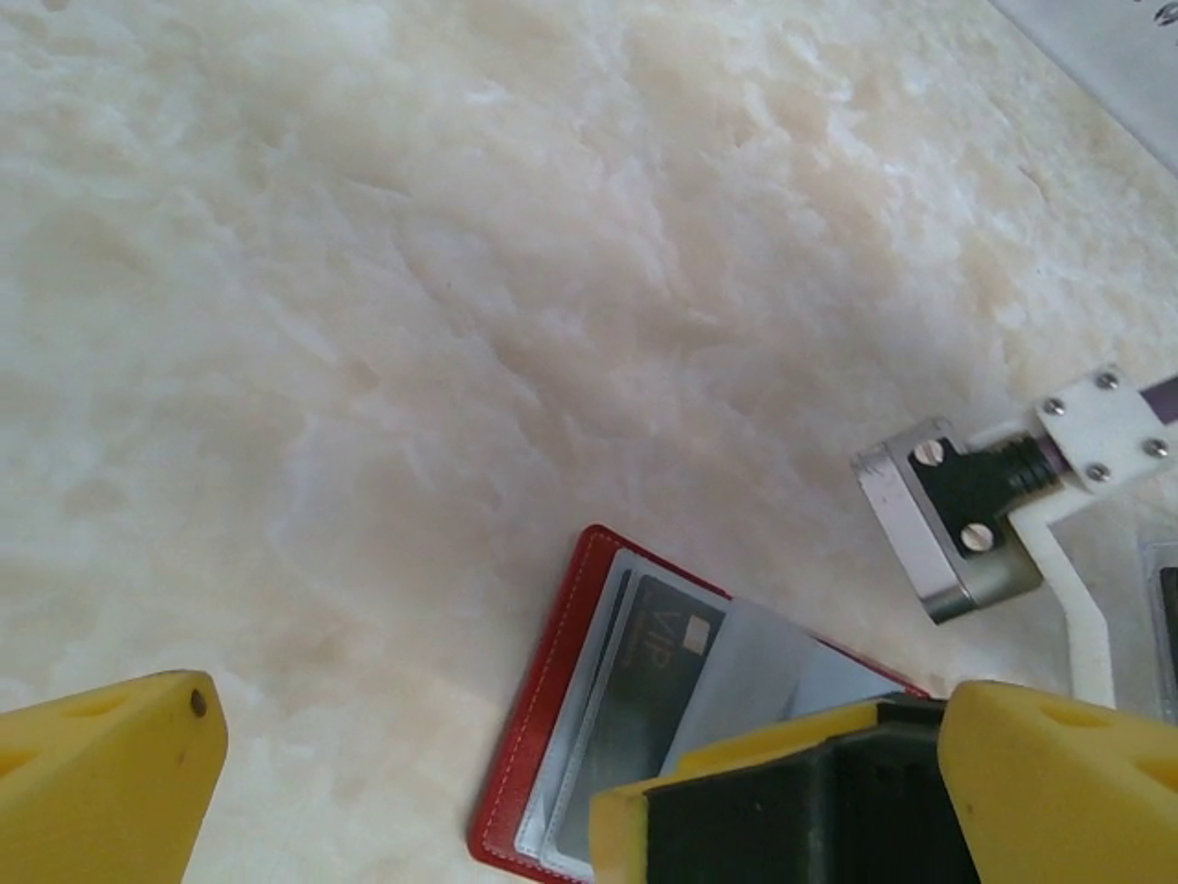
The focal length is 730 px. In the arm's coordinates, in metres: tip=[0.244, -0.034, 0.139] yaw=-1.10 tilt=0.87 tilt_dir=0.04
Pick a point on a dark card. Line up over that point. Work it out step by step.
Dark card: at (654, 684)
Going straight down, the gripper lands at: (379, 692)
Offset right in the image ≈ 0.085 m
Offset up in the image ≈ 0.003 m
Image right, in the arm's axes = (cos(yaw), sin(yaw)) = (cos(-1.10), sin(-1.10)) = (0.454, -0.891)
Image up, in the arm's axes = (-sin(yaw), cos(yaw)) = (0.891, 0.454)
Move = offset right · image right + offset up · image up = 0.085 · (0.454, -0.891) + 0.003 · (0.891, 0.454) = (0.041, -0.074) m
Goal = tip + move = (0.244, -0.034) + (0.041, -0.074) = (0.285, -0.108) m
Length of the move = √(0.041² + (-0.074)²) = 0.085 m
Lined up before the move (within 0.02 m)? 0.085 ≥ 0.02, so no
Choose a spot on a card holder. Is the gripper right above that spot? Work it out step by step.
Card holder: at (543, 721)
Going straight down, the gripper lands at: (379, 692)
Offset right in the image ≈ 0.049 m
Offset up in the image ≈ -0.008 m
Image right, in the arm's axes = (cos(yaw), sin(yaw)) = (cos(-1.10), sin(-1.10)) = (0.454, -0.891)
Image up, in the arm's axes = (-sin(yaw), cos(yaw)) = (0.891, 0.454)
Move = offset right · image right + offset up · image up = 0.049 · (0.454, -0.891) + (-0.008) · (0.891, 0.454) = (0.015, -0.047) m
Goal = tip + move = (0.244, -0.034) + (0.015, -0.047) = (0.259, -0.081) m
Length of the move = √(0.015² + (-0.047)²) = 0.049 m
Lined up (within 0.02 m)? 0.049 ≥ 0.02, so no
